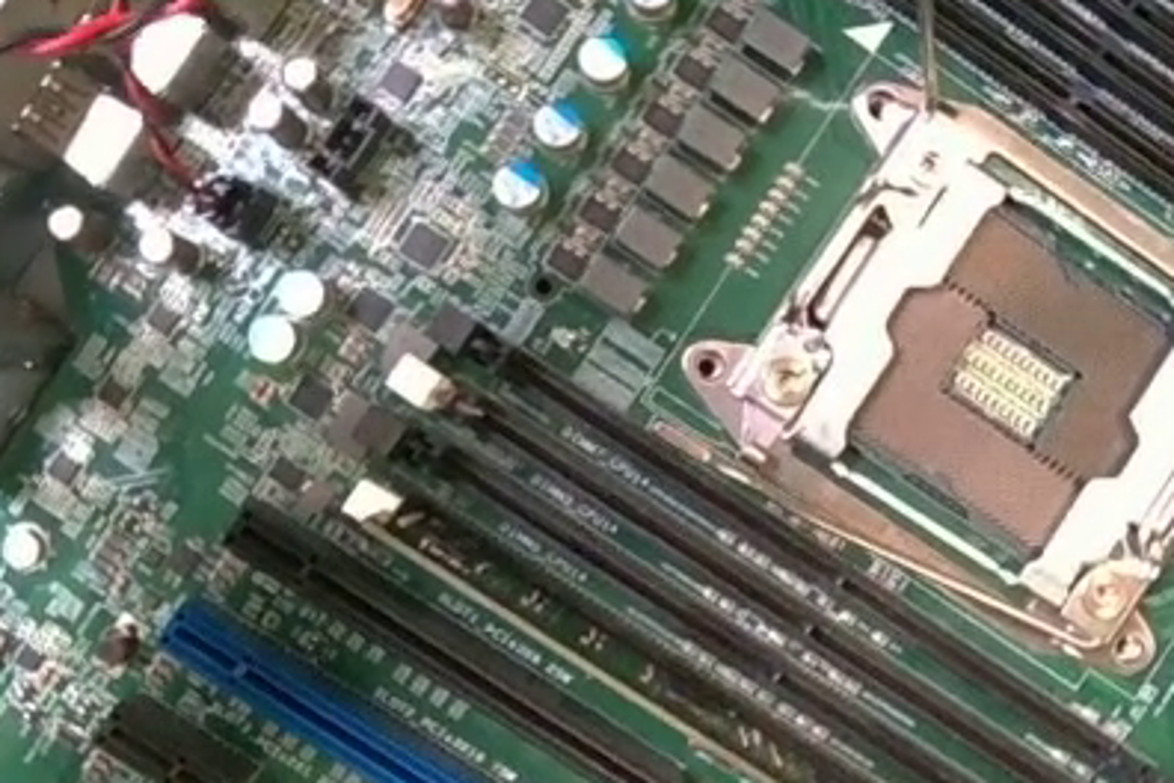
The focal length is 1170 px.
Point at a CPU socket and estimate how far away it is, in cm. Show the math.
Location: (1009, 375)
Edge pixels: (885, 556), (1118, 202)
Size in pixels = √((1118 − 885)² + (556 − 202)²) = 424 px
Real size ≈ 7.8 cm
Depth = focal length × real size ÷ size in pixels = 1170 × 7.8 ÷ 424 = 21.5 cm
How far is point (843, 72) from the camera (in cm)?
21.2
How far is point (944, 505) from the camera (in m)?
0.215
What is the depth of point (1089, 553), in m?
0.210
